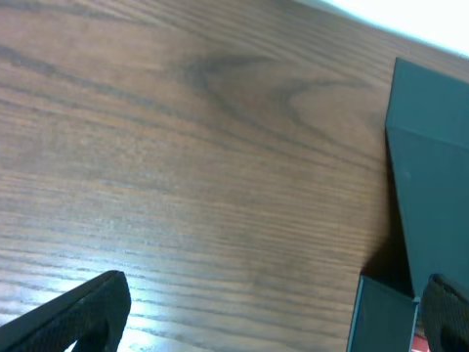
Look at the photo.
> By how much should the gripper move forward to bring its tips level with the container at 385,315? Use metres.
0.134 metres
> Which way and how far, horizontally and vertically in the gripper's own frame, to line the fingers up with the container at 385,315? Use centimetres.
Right: 10.3 centimetres and down: 17.0 centimetres
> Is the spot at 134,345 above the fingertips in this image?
No
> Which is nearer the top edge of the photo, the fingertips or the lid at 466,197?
The lid at 466,197
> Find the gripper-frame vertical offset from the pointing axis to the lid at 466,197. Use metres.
Down: 0.096 metres
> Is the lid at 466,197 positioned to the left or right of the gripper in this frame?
Right
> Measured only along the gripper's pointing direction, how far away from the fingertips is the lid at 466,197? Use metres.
0.223 metres
